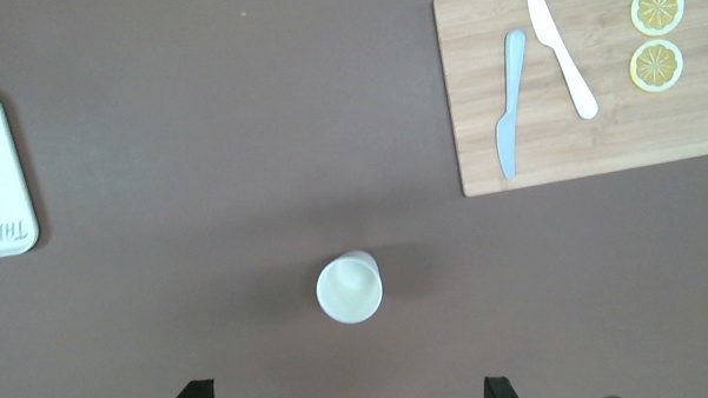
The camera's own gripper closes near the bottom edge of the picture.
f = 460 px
### Would a move to the left bring the gripper in line with the white cup at (349, 285)?
A. Yes
B. No
A

### How far forward of the tool tip is the white cup at (349, 285), along the tool axis?
A. 0.232 metres
B. 0.387 metres
C. 0.139 metres
D. 0.647 metres
B

